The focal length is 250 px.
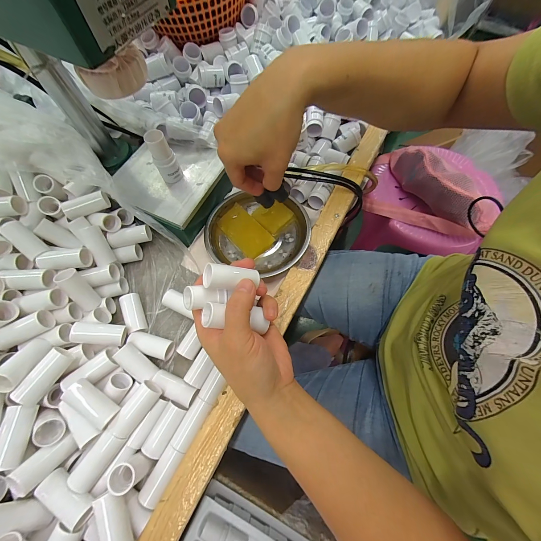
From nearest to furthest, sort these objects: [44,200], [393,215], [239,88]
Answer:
[44,200] < [239,88] < [393,215]

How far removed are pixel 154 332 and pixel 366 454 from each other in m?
0.247

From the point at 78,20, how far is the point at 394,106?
26.6 centimetres

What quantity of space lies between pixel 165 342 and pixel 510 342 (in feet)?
1.011

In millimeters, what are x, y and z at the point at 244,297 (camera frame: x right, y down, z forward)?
(-21, 22, 200)

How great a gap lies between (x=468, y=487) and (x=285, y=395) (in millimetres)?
231

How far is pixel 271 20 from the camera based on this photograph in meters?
0.367

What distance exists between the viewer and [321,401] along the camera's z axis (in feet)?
1.264

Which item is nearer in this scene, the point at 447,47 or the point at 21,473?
the point at 21,473

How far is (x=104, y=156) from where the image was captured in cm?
33.7

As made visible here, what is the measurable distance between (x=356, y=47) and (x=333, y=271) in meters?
0.295

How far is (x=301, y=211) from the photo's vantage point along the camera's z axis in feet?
1.087

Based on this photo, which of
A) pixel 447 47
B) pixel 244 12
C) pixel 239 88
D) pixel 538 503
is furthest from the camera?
pixel 244 12

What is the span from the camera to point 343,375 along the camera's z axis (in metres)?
0.411

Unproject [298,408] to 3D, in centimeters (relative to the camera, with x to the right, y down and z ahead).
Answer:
(2.4, 11.9, 21.6)

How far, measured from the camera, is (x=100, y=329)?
259 mm

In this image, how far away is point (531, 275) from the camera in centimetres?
19.9

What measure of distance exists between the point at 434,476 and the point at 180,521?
0.284 meters

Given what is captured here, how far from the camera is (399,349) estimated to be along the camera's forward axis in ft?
1.093

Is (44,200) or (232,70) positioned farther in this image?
(232,70)

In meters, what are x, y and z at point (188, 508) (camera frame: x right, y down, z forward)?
(-0.069, 0.201, 0.212)

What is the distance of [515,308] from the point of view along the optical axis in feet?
0.652

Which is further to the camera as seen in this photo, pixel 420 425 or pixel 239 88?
pixel 239 88
